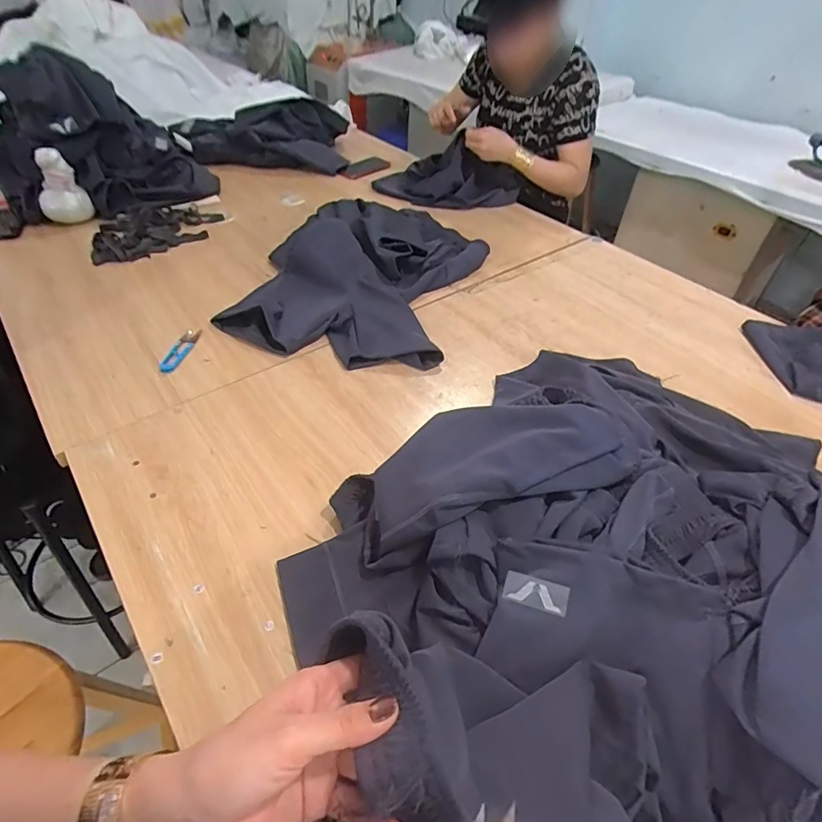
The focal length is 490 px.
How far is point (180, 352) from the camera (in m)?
0.833
